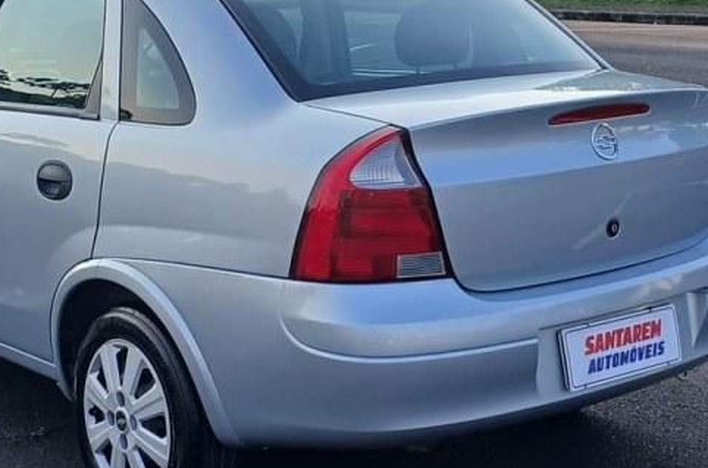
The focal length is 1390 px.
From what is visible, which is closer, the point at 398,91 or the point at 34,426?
the point at 398,91

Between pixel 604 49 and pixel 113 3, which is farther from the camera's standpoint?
pixel 604 49

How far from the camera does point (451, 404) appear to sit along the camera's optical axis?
348 centimetres

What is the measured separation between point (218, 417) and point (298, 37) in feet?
3.81

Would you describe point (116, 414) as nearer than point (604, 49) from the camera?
Yes

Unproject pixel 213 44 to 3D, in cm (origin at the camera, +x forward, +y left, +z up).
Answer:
(384, 39, 53)

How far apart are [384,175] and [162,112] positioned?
0.77 metres

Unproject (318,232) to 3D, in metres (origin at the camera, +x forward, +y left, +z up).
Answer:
(3.43, 0.09, 0.00)

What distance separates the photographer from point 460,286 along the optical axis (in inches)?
139

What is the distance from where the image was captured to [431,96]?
152 inches

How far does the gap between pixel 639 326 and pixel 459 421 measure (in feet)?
2.21

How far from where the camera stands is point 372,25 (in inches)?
176

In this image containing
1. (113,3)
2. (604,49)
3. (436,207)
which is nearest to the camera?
(436,207)

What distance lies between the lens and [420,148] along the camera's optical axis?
351 centimetres

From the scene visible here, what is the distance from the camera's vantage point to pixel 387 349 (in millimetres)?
3382

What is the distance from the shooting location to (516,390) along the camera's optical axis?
11.7ft

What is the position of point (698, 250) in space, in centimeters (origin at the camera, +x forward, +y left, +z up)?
(412, -100, -5)

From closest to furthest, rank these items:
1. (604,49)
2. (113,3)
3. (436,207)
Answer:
1. (436,207)
2. (113,3)
3. (604,49)

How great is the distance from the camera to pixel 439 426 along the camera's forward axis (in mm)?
3488

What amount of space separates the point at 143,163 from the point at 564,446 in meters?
1.75

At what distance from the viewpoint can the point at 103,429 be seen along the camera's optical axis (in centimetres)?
398

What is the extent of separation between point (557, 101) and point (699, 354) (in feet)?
2.90

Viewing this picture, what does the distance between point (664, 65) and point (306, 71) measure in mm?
12685
